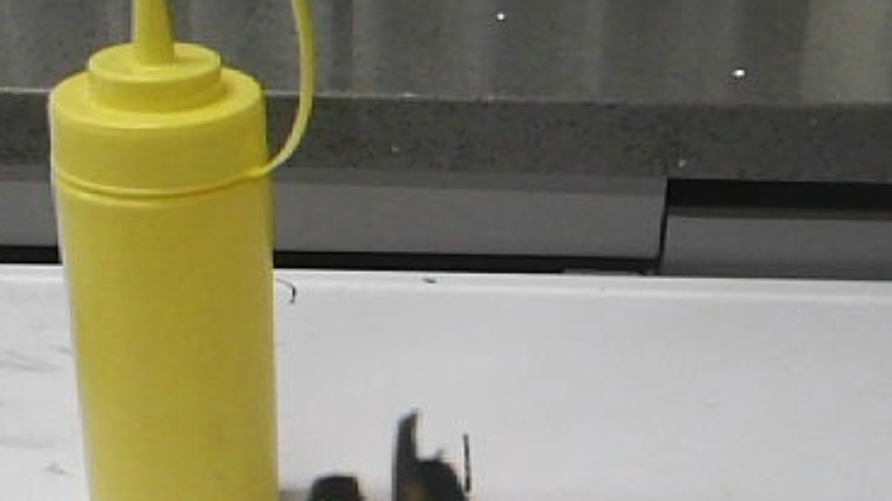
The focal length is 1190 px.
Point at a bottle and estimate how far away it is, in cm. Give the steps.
Position in the image: (160, 168)
Edges: (61, 243), (271, 243)
Span in the image = 271 − 61 = 210 px
Real span ≈ 6.0 cm
Distance = focal length × real span / span in the image = 1190 × 6.0 / 210 = 34.0 cm
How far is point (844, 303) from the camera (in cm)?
57.5
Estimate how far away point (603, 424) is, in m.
0.48
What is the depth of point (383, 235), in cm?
60.6
